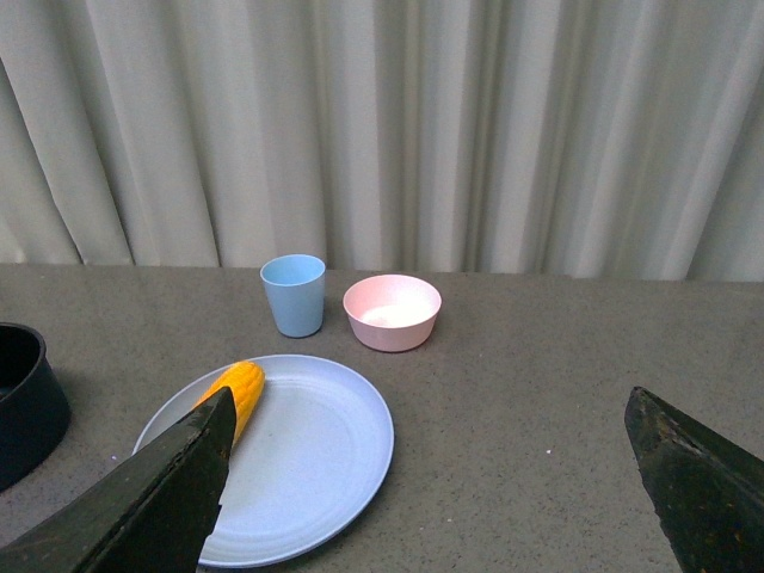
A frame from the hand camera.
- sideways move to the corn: left by 14.4 centimetres
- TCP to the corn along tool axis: 28.8 centimetres
